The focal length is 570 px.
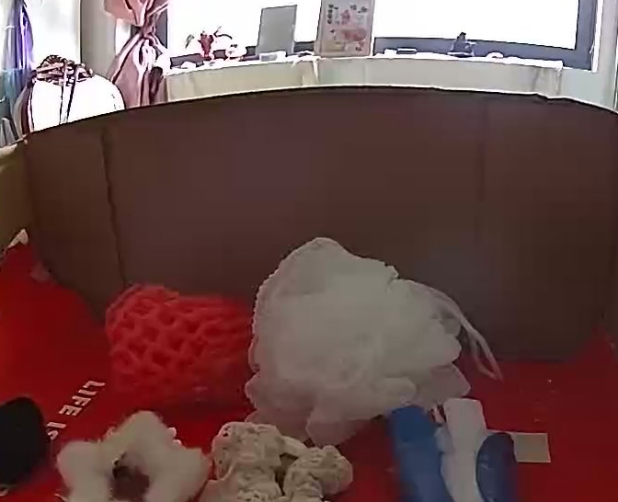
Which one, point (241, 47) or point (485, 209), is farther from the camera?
point (241, 47)

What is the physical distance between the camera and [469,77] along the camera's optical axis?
1.712m

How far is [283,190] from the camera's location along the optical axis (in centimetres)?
29.1

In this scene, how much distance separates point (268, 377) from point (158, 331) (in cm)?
5.3

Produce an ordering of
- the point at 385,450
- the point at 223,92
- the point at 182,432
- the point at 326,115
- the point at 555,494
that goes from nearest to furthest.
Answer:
the point at 555,494 < the point at 385,450 < the point at 182,432 < the point at 326,115 < the point at 223,92

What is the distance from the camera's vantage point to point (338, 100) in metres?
0.268

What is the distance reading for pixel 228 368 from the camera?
0.253m

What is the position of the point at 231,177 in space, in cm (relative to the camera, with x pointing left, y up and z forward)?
(4.2, 3.9, 29.7)

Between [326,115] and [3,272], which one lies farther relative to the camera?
[3,272]

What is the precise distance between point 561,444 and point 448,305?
8.1 centimetres

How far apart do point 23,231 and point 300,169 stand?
0.584ft

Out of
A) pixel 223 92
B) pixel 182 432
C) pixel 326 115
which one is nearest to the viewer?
pixel 182 432

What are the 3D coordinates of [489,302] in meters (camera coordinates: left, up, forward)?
(-0.092, -0.025, 0.277)

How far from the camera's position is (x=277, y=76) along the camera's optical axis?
191.2 cm

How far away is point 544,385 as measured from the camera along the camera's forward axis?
0.257 meters

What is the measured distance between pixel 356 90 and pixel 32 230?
22.6 cm

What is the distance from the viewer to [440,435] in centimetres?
19.2

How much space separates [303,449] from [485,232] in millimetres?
138

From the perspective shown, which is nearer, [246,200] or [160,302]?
[160,302]

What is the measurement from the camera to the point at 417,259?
28.1cm

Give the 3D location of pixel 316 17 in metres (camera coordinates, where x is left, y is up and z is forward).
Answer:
(0.014, 0.839, 1.910)

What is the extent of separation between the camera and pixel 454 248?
0.902ft

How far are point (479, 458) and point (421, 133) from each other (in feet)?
0.500
